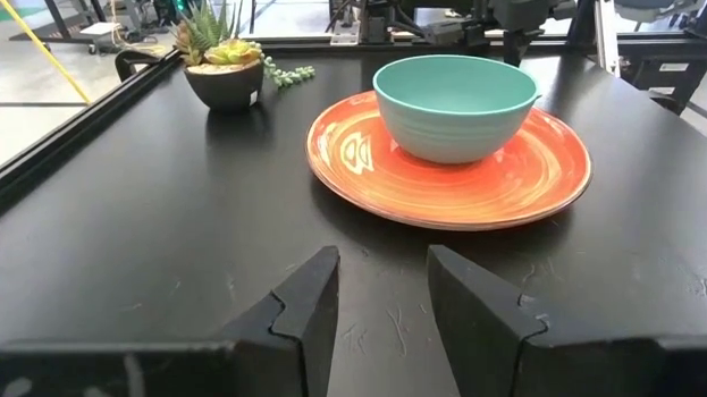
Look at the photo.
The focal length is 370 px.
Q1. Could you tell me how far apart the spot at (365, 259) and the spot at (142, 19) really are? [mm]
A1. 4720 mm.

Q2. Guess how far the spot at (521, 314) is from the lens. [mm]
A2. 65 mm.

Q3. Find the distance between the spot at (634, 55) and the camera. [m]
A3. 0.659 m.

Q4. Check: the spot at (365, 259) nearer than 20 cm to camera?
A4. No.

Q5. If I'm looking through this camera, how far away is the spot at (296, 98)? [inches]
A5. 20.4 in.

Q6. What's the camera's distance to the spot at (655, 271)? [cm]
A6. 25.5 cm.

